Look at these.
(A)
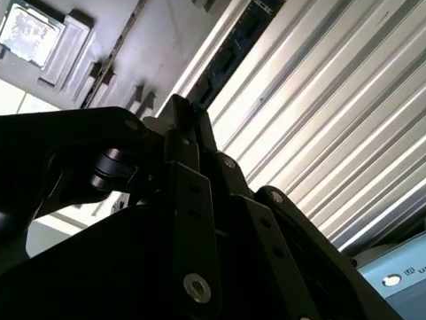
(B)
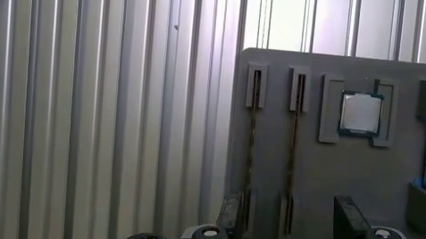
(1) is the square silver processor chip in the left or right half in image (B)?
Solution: right
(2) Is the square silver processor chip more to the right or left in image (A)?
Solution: left
